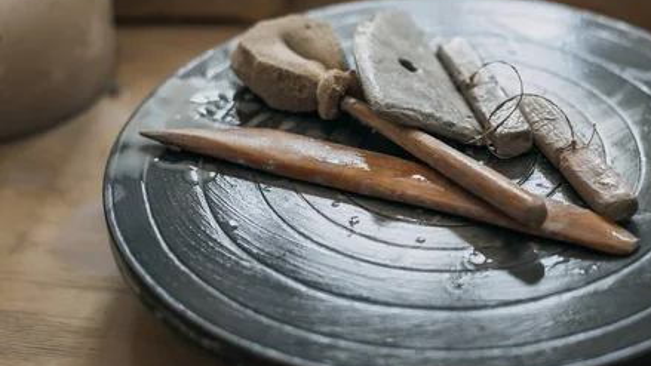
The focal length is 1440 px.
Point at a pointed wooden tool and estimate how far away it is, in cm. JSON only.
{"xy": [386, 181], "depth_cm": 59.4}
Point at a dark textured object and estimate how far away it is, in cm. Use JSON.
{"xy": [444, 268], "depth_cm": 56.0}
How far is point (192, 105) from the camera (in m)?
0.653
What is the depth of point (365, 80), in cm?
62.7
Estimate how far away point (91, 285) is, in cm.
63.9
